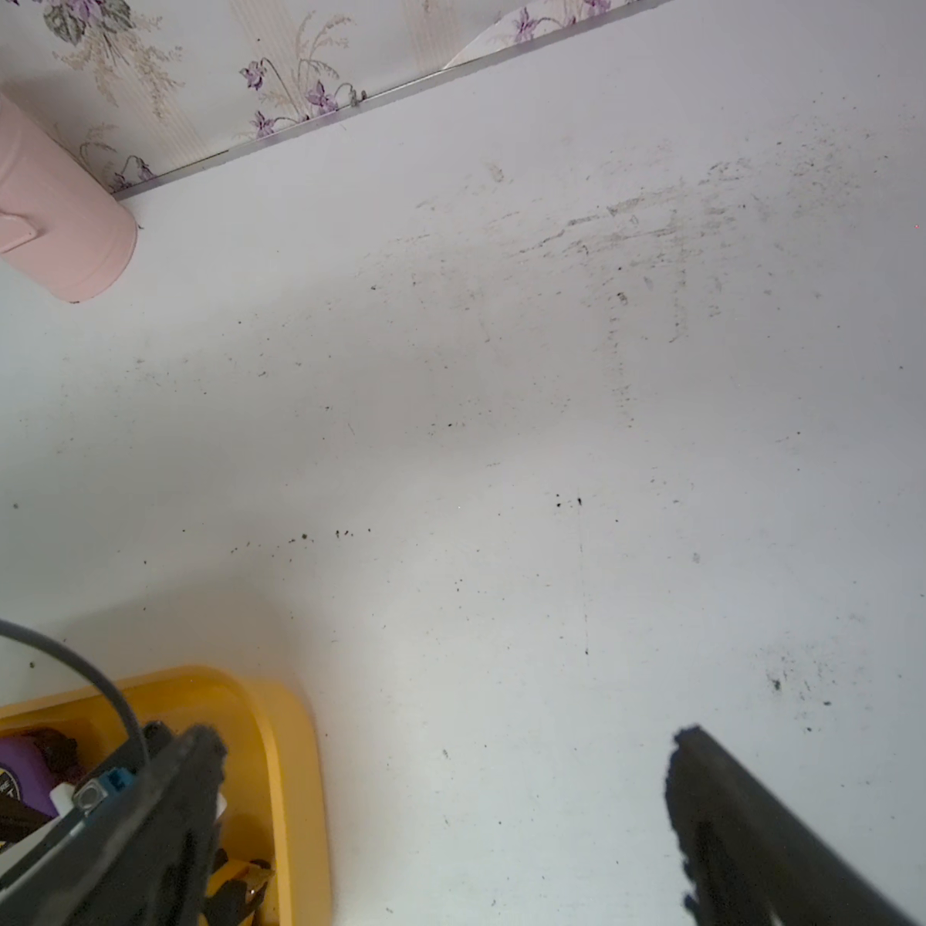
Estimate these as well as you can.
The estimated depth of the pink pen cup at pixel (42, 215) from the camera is 0.371 m.
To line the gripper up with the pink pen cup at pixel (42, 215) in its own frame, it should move 0.284 m to the left and 0.069 m up.
